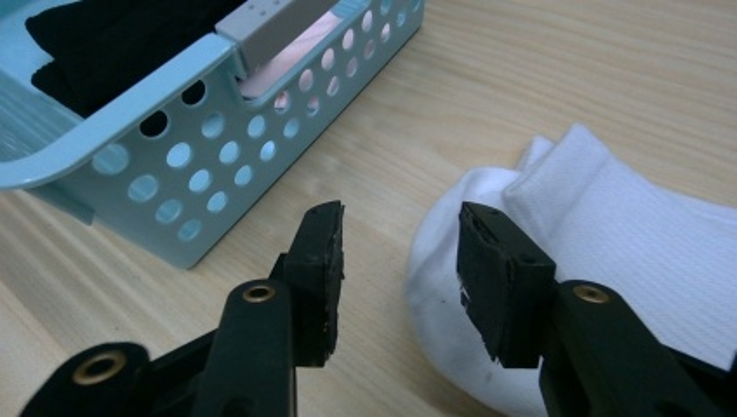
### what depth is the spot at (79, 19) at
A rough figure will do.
approximately 9 inches

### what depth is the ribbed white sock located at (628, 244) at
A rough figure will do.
approximately 6 inches

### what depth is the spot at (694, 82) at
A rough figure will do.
approximately 7 inches

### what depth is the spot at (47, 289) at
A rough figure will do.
approximately 6 inches

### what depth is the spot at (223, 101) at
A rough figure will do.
approximately 5 inches

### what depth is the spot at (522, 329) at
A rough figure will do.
approximately 3 inches

